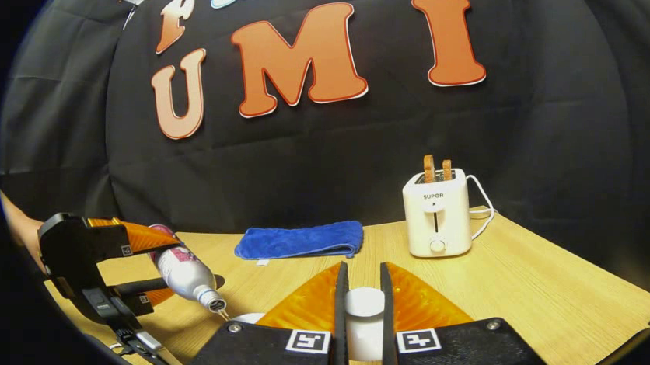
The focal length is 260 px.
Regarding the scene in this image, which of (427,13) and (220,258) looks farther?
(220,258)

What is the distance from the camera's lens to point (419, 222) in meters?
0.409

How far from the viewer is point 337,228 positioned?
629 millimetres

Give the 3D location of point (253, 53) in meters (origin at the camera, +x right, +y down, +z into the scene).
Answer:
(-0.217, -0.402, 0.598)

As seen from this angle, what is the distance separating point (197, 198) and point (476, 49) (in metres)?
0.957

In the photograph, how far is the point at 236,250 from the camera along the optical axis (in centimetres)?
62.6

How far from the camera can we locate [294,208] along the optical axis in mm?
692

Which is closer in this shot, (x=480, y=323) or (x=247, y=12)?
(x=480, y=323)

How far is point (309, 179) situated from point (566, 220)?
0.756 meters

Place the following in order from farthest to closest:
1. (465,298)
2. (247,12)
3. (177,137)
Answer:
(177,137)
(247,12)
(465,298)

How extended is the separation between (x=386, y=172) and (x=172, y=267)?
1.704ft

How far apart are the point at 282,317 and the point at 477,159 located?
60.6 cm

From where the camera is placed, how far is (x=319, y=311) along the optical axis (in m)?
0.098

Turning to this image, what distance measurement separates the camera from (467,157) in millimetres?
539

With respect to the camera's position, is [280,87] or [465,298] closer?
[465,298]

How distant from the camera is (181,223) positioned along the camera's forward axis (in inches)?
32.16

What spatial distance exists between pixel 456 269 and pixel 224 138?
0.678 m

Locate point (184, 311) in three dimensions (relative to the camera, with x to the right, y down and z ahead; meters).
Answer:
(-0.276, 0.284, 0.357)

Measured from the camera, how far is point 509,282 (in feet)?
0.865

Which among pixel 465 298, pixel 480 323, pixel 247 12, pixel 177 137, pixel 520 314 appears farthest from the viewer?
pixel 177 137

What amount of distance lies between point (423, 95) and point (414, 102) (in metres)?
0.029

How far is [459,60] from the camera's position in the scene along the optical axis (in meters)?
0.464

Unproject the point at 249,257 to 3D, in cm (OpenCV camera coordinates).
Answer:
(-19.7, 21.9, 59.2)
